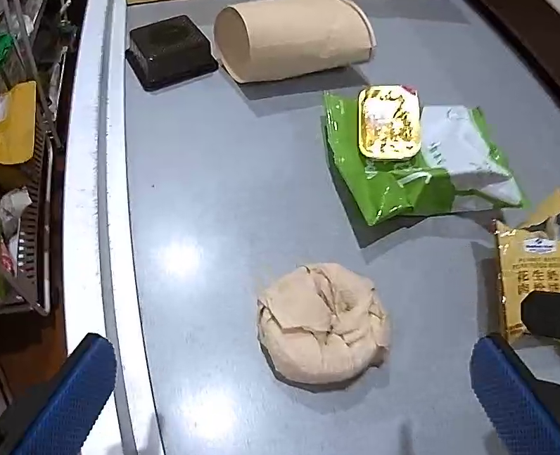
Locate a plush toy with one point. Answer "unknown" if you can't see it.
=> unknown
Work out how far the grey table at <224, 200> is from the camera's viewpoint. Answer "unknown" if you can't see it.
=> 22.4 cm
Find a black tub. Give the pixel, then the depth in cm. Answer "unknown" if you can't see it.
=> <172, 50>, 25.5 cm
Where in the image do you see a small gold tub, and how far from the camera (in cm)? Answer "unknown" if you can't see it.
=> <390, 120>, 23.2 cm
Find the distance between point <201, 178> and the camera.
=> 23.0 cm
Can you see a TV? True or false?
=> False
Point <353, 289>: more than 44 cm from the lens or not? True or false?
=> False
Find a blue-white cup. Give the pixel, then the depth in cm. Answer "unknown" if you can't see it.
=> unknown
